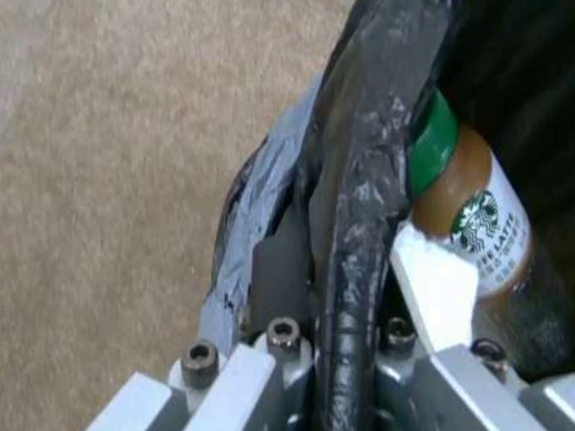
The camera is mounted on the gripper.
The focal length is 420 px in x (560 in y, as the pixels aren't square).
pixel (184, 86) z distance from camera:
49.7 cm
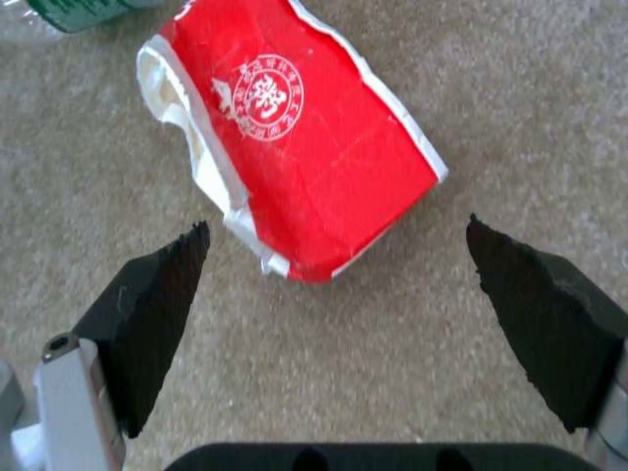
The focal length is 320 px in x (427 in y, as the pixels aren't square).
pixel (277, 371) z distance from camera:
18.7 cm
